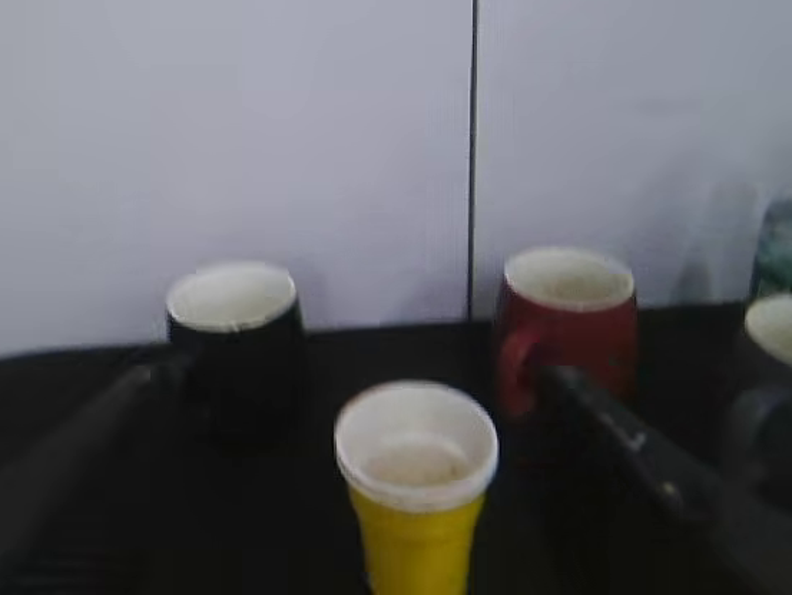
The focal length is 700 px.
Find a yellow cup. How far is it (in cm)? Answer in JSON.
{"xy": [418, 501], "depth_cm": 28.4}
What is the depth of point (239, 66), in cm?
49.6
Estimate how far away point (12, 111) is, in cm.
50.2
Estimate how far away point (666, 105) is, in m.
0.52
